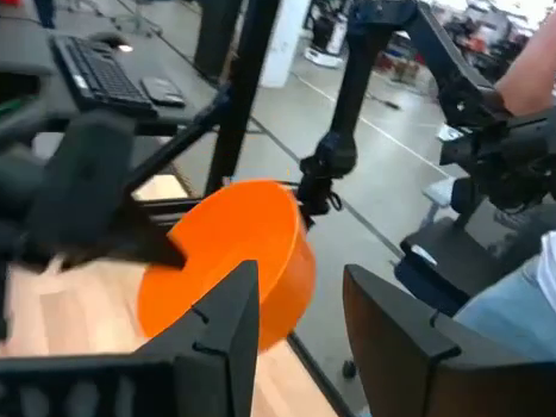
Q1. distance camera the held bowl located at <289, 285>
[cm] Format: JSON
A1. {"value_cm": 20.3}

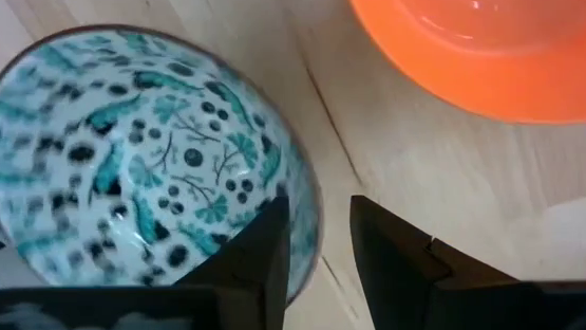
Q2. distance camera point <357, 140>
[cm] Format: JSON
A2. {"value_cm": 14.3}

